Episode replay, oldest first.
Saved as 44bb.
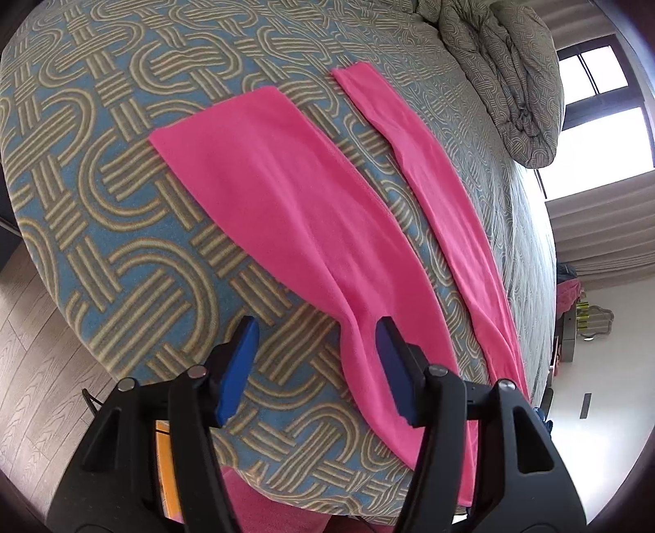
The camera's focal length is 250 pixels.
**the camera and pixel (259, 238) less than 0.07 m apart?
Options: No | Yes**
No

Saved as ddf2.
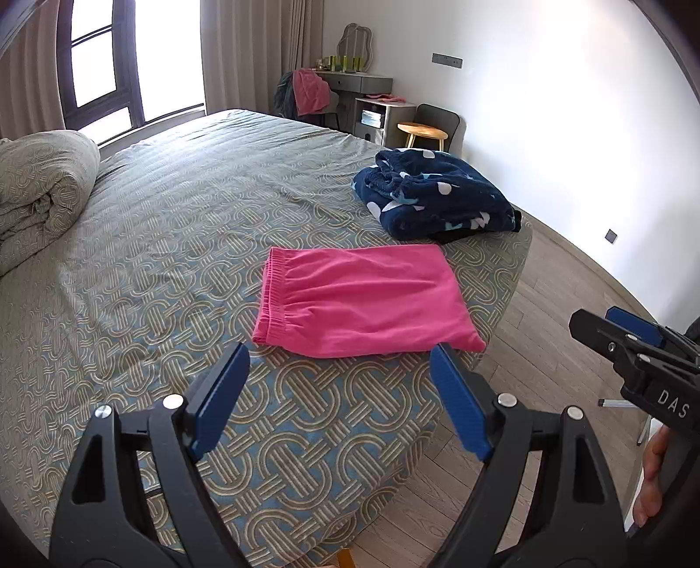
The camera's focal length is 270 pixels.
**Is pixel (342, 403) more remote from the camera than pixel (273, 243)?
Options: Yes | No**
No

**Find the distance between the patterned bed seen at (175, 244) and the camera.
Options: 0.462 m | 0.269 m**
0.462 m

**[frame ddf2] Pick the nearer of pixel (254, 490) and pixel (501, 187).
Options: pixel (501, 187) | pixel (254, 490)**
pixel (254, 490)

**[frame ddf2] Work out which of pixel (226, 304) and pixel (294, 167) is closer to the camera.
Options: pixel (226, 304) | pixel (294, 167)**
pixel (226, 304)

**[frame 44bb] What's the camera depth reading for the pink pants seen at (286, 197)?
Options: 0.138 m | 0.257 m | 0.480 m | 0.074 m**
0.138 m

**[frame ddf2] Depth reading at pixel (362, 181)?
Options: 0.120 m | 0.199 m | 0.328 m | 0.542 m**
0.542 m

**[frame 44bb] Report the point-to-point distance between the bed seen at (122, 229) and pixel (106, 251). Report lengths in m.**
0.014 m

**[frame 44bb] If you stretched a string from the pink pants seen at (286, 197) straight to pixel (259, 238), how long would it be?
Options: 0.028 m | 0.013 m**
0.028 m

